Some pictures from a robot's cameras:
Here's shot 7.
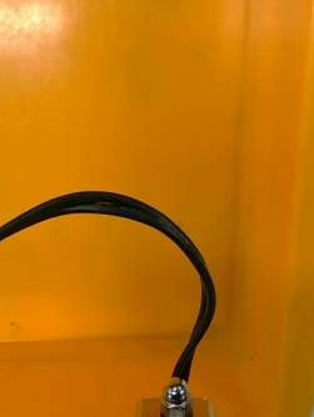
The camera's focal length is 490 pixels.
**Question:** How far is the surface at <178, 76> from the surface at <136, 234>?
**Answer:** 3 inches.

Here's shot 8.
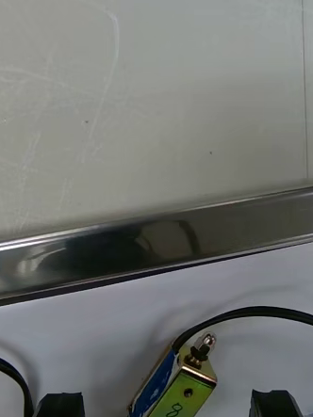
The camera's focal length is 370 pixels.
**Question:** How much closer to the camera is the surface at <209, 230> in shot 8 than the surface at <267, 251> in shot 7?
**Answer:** 3 inches.

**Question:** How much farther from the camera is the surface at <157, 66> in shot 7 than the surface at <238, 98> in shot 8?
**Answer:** 4 inches.

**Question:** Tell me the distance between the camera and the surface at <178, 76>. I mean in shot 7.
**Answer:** 9 inches.

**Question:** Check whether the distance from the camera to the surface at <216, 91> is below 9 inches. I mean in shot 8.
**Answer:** Yes.

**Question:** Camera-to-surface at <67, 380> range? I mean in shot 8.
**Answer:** 5 inches.

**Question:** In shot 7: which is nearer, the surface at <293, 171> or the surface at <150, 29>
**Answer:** The surface at <293, 171>.

